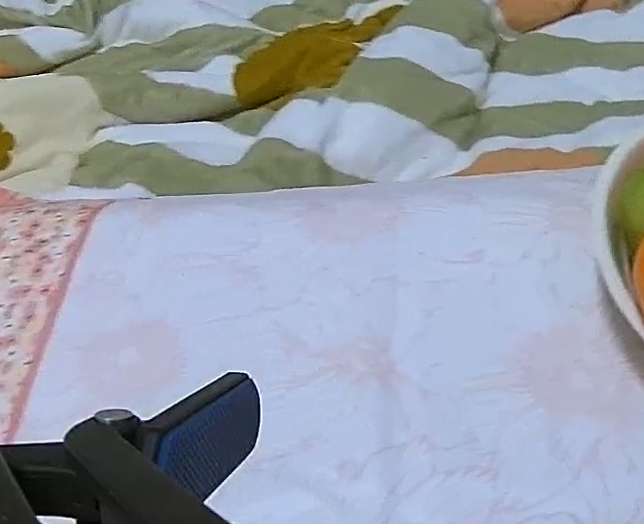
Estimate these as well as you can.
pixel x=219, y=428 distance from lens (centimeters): 13.3
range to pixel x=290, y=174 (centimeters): 59.5
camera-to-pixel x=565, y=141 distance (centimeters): 60.8
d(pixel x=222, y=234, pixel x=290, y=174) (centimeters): 25.1
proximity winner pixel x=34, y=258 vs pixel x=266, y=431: pixel x=266, y=431
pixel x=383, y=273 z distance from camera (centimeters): 31.8
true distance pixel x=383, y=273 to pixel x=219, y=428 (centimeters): 19.3
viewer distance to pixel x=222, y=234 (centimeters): 35.1
